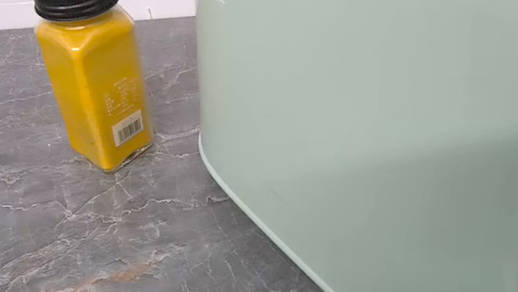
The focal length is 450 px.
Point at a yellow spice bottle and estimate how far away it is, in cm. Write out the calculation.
Pixel: (87, 29)
Opposite edges: (49, 76), (139, 50)
Span in the image = sqrt((139 - 49)**2 + (76 - 50)**2) = 94 px
True span ~ 5.1 cm
Depth = focal length * true span / span in the image = 450 * 5.1 / 94 = 24.4 cm
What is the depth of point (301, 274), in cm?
22.4
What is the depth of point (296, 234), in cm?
19.6
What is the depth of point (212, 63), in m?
0.20
